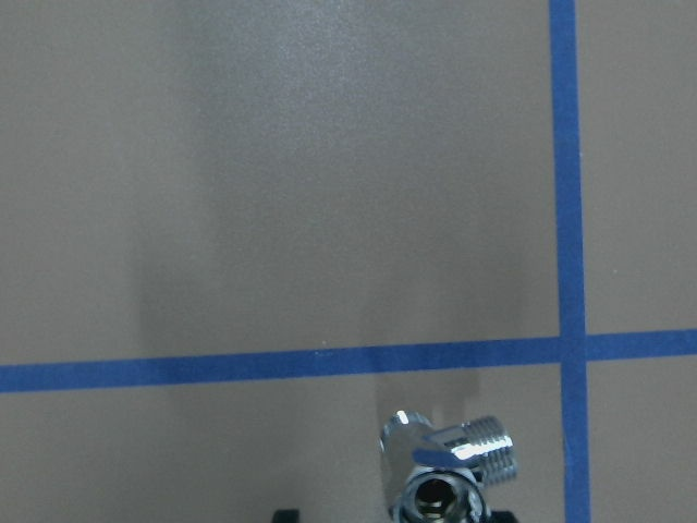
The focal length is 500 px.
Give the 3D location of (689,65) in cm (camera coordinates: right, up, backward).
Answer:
(13.0, 7.4, -19.0)

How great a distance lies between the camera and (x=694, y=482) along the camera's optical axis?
193 millimetres

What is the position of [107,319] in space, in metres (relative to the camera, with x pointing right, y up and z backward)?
(-0.087, -0.022, -0.181)

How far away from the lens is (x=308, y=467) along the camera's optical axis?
0.608ft

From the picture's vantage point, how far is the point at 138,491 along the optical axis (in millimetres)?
182

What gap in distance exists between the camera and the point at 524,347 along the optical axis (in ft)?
0.618

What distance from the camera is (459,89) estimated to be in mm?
185

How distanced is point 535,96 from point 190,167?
0.130 m

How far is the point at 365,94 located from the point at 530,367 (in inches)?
4.68

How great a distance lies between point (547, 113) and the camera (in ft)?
0.614

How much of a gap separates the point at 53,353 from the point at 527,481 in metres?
0.181

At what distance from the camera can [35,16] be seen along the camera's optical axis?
177 mm

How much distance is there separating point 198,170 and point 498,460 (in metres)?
0.139

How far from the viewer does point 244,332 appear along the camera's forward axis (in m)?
0.183

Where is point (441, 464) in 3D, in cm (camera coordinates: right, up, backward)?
(2.5, -5.5, -13.4)

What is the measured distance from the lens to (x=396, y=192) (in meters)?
0.185

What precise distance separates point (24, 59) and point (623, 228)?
0.745 ft

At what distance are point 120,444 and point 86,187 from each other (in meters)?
0.093
